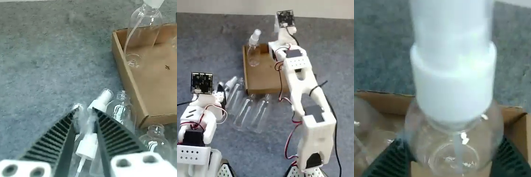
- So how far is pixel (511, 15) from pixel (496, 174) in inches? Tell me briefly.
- Best guess: 8.5 inches.
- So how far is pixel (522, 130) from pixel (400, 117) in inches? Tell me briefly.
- Best guess: 4.5 inches.
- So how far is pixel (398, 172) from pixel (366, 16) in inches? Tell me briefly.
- Best guess: 9.2 inches.
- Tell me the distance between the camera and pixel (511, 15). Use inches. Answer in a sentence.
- It's 10.0 inches away.
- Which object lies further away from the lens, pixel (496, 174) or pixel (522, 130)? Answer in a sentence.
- Pixel (522, 130) is further away.
